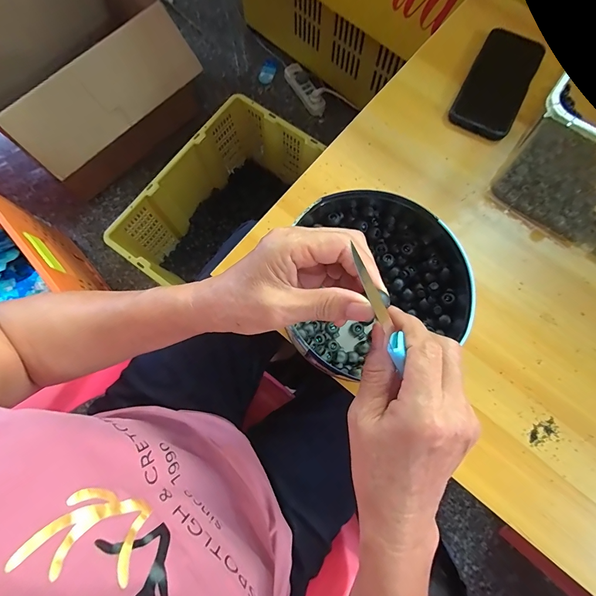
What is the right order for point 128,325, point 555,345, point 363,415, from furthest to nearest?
point 555,345 → point 128,325 → point 363,415

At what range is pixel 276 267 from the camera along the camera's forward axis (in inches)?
8.45

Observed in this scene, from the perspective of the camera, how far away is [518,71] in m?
0.433

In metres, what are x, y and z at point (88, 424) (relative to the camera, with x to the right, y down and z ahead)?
(-0.143, 0.086, 0.226)

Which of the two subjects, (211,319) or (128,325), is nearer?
(211,319)

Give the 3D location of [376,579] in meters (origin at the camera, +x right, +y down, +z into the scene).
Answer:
(0.050, 0.178, 0.209)

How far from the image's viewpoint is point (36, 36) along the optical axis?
882 mm

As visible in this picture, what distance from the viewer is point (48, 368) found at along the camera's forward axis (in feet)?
0.905

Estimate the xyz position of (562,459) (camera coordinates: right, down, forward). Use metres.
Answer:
(0.278, 0.170, 0.347)

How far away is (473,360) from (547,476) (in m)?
0.134

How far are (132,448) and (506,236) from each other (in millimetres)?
451

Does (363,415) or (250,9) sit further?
(250,9)

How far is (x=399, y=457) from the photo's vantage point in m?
0.196

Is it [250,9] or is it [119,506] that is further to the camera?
[250,9]

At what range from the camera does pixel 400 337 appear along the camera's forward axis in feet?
0.707

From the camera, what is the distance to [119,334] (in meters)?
0.273

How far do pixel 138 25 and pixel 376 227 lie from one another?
77.2cm

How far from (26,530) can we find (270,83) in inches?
48.67

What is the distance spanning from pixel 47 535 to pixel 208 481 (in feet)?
0.458

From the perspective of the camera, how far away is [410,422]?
0.192 metres

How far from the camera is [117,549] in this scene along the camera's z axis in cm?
18.4

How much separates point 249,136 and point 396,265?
713 millimetres

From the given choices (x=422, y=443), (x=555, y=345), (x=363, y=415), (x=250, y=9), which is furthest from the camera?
(x=250, y=9)
